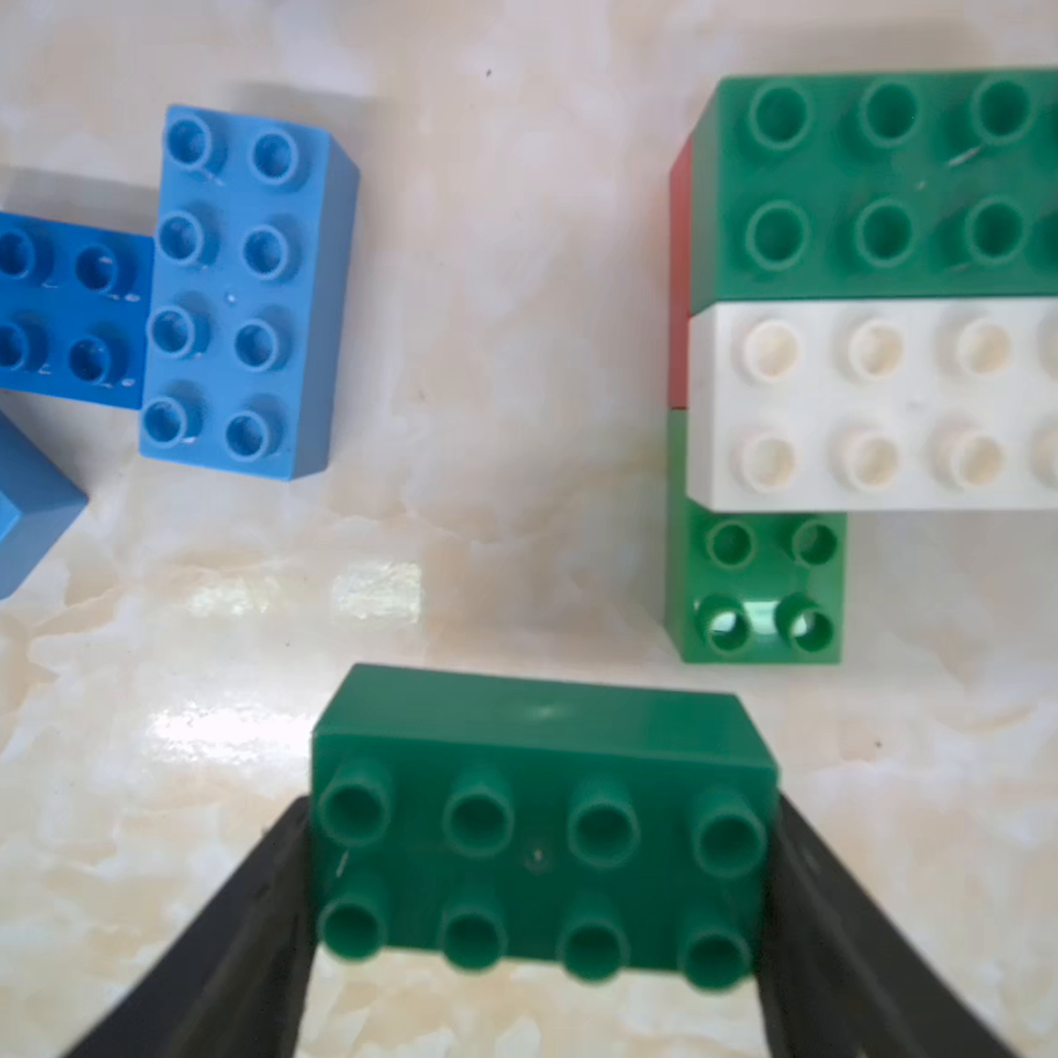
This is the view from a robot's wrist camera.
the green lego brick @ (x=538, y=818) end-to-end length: 5.9 centimeters.
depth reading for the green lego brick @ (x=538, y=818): 8.1 centimeters.
